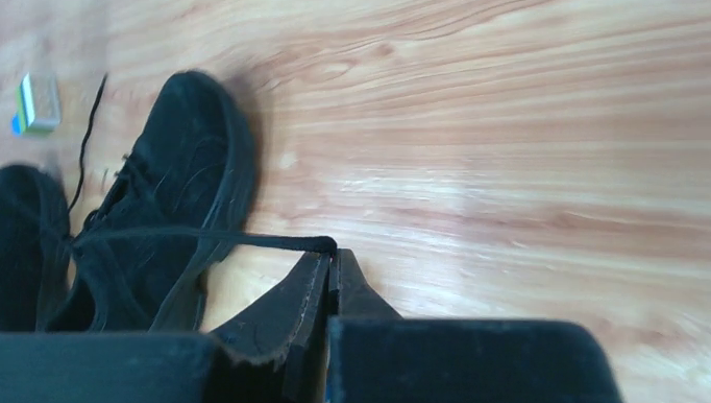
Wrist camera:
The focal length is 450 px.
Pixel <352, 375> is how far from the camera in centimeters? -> 3.2
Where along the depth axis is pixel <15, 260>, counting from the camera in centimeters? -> 53.4
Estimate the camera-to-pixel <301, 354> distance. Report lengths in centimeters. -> 6.3
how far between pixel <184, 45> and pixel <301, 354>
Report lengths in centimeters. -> 44.2
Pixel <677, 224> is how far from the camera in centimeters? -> 21.8
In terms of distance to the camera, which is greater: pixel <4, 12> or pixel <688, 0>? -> pixel <4, 12>
